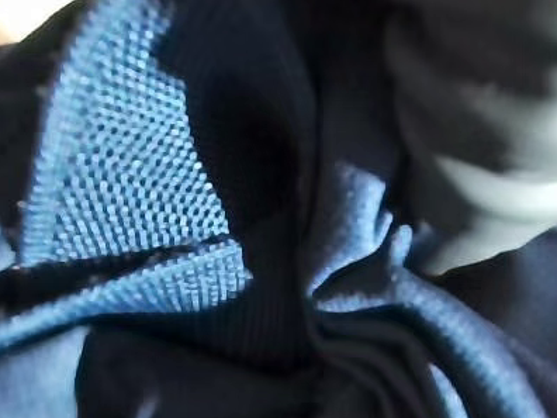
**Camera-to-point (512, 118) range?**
6.3 cm

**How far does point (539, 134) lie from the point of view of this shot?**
6.3 cm

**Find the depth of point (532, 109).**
6.2 cm

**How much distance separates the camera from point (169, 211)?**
7.0 cm

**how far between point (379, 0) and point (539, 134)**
3.2 cm

